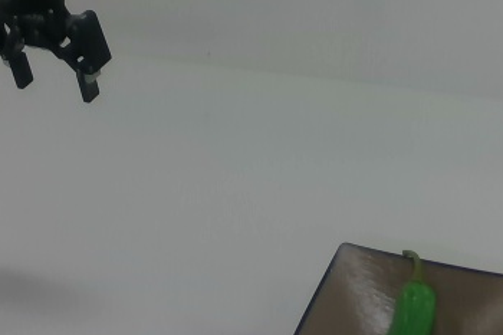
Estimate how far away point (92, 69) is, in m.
0.90
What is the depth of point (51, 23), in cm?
88.8
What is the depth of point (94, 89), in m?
0.93
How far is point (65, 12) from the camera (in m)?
0.89
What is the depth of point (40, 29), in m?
0.89
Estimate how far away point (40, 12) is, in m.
0.88
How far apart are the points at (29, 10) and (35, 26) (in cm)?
3.3
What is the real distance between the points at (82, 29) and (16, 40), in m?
0.09
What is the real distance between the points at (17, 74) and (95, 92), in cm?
10.0
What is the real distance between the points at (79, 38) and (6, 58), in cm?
12.1
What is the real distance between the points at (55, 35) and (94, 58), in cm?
4.7
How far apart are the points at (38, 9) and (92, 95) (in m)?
0.11
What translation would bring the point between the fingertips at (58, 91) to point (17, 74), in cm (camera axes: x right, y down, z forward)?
-4.5, -1.9, 0.2
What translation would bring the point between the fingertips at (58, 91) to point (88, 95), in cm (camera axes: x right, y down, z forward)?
3.9, 0.5, -3.1
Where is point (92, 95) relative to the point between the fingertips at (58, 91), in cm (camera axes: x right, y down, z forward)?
4.4, 0.5, -3.4
